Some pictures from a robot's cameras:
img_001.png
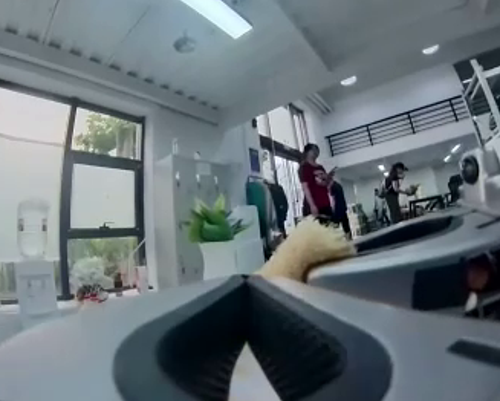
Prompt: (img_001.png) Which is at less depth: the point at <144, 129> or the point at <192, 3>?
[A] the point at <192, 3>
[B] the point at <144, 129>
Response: [A] the point at <192, 3>

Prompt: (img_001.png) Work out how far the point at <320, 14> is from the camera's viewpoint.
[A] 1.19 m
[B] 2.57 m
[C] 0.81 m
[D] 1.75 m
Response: [D] 1.75 m

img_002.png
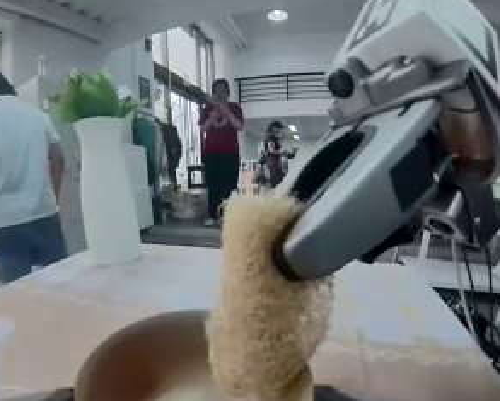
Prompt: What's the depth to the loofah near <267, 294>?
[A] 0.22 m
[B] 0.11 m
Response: [B] 0.11 m

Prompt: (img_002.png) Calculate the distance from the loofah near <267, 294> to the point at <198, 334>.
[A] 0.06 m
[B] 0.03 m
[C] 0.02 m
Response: [A] 0.06 m

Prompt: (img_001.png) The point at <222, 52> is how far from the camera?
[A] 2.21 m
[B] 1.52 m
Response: [A] 2.21 m

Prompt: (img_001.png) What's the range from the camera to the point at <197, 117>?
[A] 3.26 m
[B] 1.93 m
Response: [A] 3.26 m

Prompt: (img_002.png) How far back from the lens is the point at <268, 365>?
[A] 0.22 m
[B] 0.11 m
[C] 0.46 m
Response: [B] 0.11 m

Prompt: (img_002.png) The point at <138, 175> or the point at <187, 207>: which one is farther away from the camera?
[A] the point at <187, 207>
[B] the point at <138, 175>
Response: [A] the point at <187, 207>

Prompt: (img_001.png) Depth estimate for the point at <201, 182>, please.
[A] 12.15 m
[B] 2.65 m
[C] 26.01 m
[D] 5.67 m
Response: [B] 2.65 m

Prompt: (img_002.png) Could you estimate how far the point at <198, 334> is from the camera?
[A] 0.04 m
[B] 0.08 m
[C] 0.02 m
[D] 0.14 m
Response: [D] 0.14 m

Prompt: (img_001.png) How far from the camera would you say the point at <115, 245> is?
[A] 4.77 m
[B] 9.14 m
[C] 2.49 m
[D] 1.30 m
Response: [C] 2.49 m

